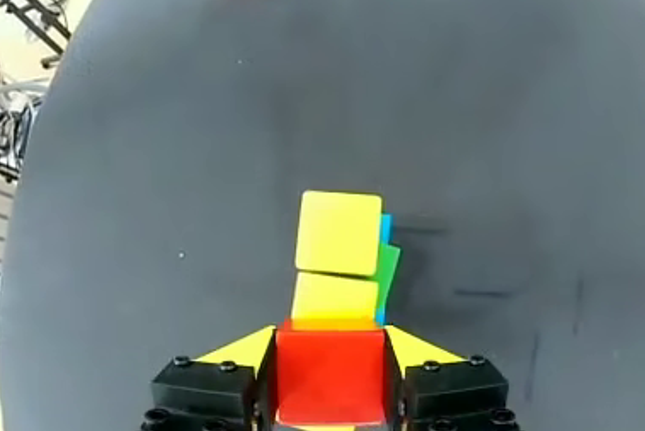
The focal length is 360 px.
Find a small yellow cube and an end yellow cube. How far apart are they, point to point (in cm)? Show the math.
Small yellow cube: at (329, 298), depth ~ 12.8 cm
End yellow cube: at (337, 222), depth ~ 13.5 cm
Difference in the image plane ~ 2.8 cm
Depth difference = 13.5 - 12.8 = 0.7 cm
Distance = sqrt(difference in the image plane**2 + depth difference**2) = sqrt(2.8**2 + 0.7**2) = 2.9 cm
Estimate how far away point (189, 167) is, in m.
0.239
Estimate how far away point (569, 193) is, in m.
0.219
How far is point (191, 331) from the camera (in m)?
0.212
